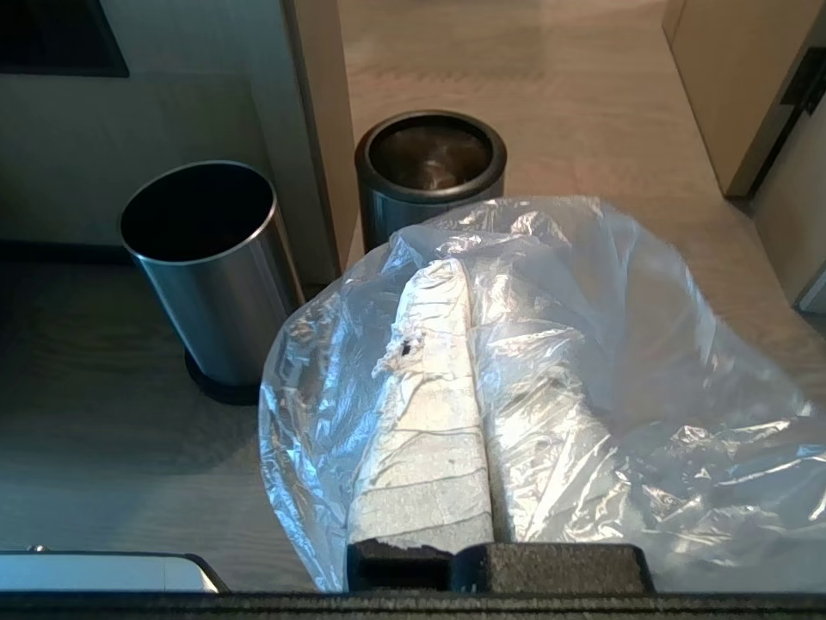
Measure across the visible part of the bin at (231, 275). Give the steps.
Real size ~ 18.1 cm
Opposite edges: (164, 310), (288, 247)
Size in pixels = sqrt((288 - 164)**2 + (310 - 247)**2) = 139 px
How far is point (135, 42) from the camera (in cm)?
69.5
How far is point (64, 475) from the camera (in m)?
0.81
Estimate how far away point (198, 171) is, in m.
0.77
